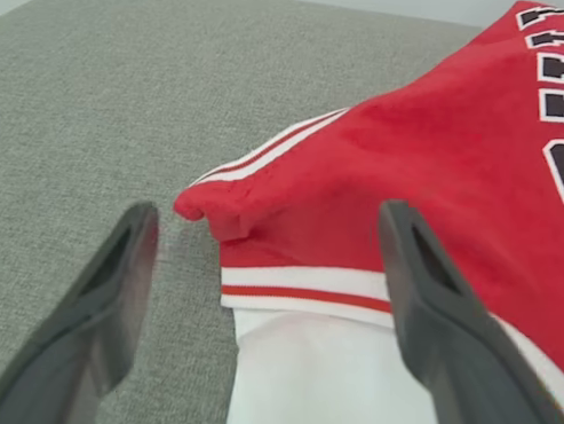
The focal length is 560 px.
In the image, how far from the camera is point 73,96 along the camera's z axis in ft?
0.974

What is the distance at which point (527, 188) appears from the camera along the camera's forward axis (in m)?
0.196

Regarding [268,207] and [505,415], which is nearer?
[505,415]

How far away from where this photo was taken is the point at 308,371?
0.178 m

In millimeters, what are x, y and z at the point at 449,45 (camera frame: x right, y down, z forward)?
(110, -111, 373)

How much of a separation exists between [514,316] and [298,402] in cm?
6.9

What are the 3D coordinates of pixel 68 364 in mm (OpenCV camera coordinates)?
(-28, 20, 74)

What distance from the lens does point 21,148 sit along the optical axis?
26.1cm

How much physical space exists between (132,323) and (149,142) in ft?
0.610

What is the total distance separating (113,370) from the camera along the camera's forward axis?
0.087m

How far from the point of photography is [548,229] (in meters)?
0.190

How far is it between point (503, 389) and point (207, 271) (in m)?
0.155

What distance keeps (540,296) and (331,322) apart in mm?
65

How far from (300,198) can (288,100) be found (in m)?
0.129

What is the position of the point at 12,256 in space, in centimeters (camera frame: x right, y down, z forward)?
(-10.5, 1.7, 21.6)

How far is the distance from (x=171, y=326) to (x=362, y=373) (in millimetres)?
67

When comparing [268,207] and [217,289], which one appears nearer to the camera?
[268,207]

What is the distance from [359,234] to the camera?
0.188 meters

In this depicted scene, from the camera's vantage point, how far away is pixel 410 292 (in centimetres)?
8.8

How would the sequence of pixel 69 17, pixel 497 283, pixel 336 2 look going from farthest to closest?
pixel 336 2 > pixel 69 17 > pixel 497 283

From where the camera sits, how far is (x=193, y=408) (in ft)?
0.600

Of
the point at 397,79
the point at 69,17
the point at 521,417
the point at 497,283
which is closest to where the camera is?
the point at 521,417

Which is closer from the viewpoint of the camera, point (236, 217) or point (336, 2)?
point (236, 217)
